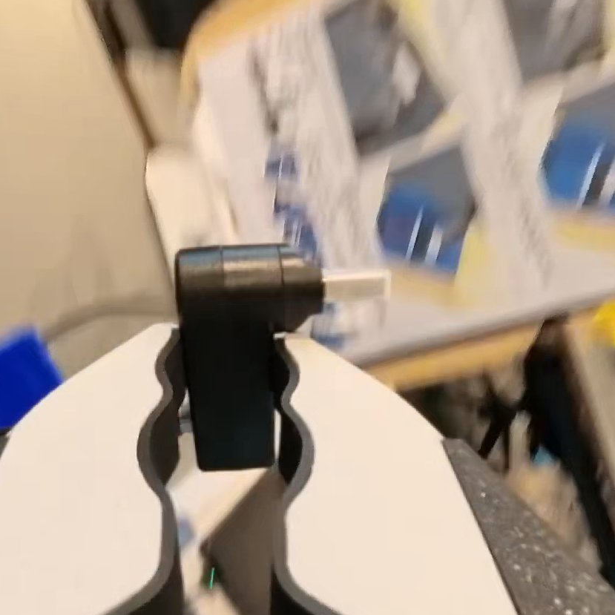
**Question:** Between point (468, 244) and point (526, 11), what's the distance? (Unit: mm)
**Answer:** 156

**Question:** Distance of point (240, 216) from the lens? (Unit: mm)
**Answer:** 529

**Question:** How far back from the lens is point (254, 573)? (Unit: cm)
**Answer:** 48

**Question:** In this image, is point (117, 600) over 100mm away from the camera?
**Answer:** no

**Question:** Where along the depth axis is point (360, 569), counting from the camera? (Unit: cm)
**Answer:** 7

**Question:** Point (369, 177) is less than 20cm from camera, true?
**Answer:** no

